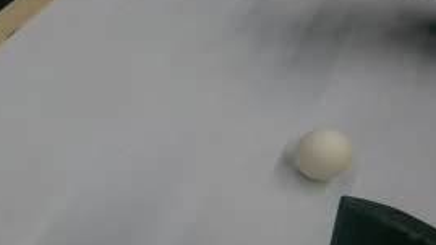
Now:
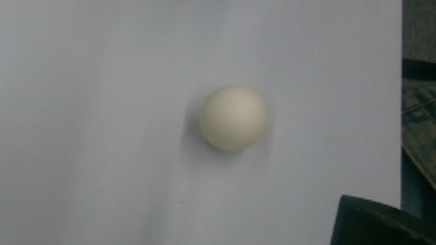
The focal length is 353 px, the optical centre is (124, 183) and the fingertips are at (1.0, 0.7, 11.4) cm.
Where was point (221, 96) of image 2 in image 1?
[312, 136]
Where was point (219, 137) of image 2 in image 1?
[308, 166]
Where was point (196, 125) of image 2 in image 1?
[291, 159]
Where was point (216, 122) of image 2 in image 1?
[306, 154]
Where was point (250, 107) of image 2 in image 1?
[336, 144]
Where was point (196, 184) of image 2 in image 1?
[284, 202]
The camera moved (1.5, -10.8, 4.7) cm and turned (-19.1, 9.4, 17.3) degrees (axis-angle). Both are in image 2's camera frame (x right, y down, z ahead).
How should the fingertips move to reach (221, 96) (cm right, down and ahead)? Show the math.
Same point in image 1: (312, 136)
Lens distortion: small
Corrected for the turn = (312, 136) rotated by (19.1, -9.4, -17.3) degrees = (221, -36)
Parallax in y = -36 - 96 = -132 px
Pixels from centre = -36 - 183 = -219 px
Depth = (focal length * move down - pixels from centre * move ahead) / parallax = (353 * (-10.8) - (-219) * 4.7) / (-132) = (-3812.4 - (-1029.3)) / (-132) = -2783.1 / (-132) = 21.1 cm
Right of the camera = (x - centre x) * depth / focal length = (221 - 124) * 21.1 / 353 = 5.8 cm
Down from the camera = (y - centre y) * depth / focal length = (96 - 183) * 21.1 / 353 = -5.2 cm
From the fingertips = (right, down, depth) - fingertips = (5.8, -5.2, 21.1) - (1.0, 0.7, 11.4) = (4.8, -5.9, 9.7) cm
If I closed now, would that point be between the fingertips? no
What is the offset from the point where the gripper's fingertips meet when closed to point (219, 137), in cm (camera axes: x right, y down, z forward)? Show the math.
Same point in image 1: (308, 166)
Lens distortion: small
Corrected for the turn = (308, 166) rotated by (19.1, -9.4, -17.3) degrees = (222, 0)
Parallax in y = 0 - 137 = -137 px
Pixels from centre = 0 - 183 = -183 px
Depth = (focal length * move down - pixels from centre * move ahead) / parallax = (353 * (-10.8) - (-183) * 4.7) / (-137) = (-3812.4 - (-860.1)) / (-137) = -2952.3 / (-137) = 21.5 cm
Right of the camera = (x - centre x) * depth / focal length = (219 - 124) * 21.5 / 353 = 5.8 cm
Down from the camera = (y - centre y) * depth / focal length = (137 - 183) * 21.5 / 353 = -2.8 cm
From the fingertips = (right, down, depth) - fingertips = (5.8, -2.8, 21.5) - (1.0, 0.7, 11.4) = (4.8, -3.5, 10.1) cm
If I closed now, would that point be between the fingertips? no
